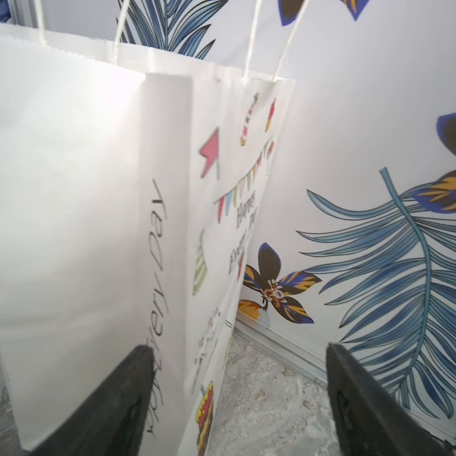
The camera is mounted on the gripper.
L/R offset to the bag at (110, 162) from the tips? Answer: 0.057 m to the left, more or less.
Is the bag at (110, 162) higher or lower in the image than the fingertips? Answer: In the image, the bag at (110, 162) appears higher than the fingertips.
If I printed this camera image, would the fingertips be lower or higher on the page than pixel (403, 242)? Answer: The fingertips are lower in the camera image.
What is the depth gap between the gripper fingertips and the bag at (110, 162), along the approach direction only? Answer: It's 0.048 m.
